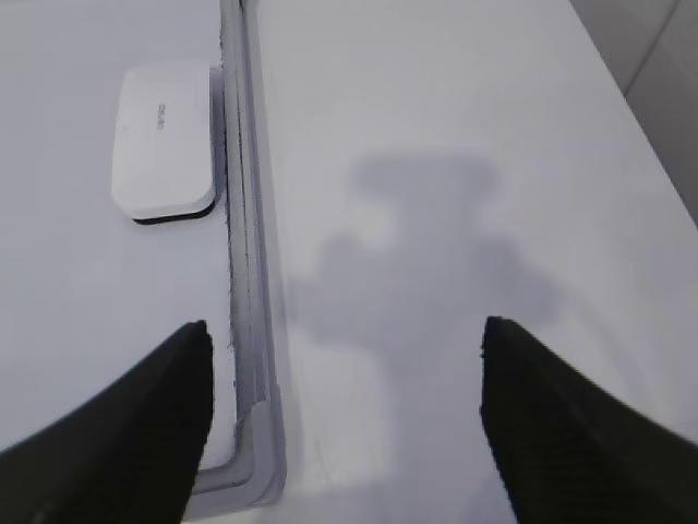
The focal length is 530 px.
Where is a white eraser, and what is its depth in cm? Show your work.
Position in the image: (164, 152)
Endpoints: (115, 143), (211, 139)
Span in the image = √((211 − 115)² + (143 − 139)²) = 96 px
Actual span ≈ 6.2 cm
Distance = focal length × actual span ÷ span in the image = 530 × 6.2 ÷ 96 = 34.2 cm
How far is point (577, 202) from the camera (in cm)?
37.9
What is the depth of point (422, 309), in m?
0.34
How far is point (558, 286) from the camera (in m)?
0.34
